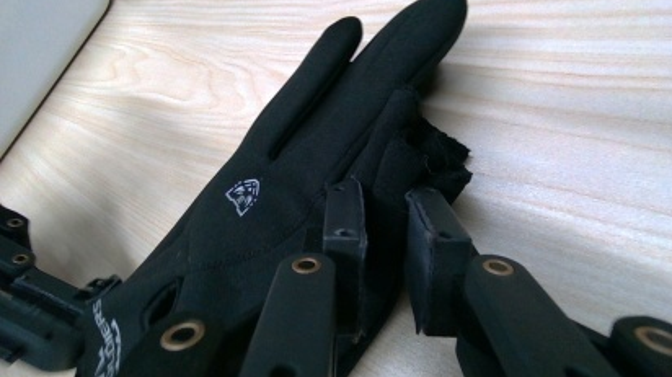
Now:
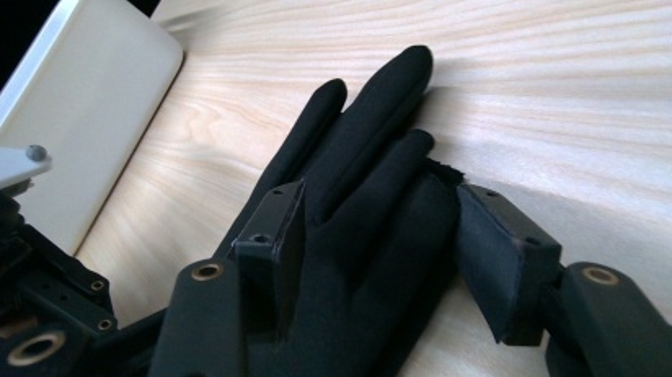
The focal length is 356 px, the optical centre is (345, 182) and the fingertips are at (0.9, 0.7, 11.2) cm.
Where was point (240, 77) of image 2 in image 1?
[170, 21]
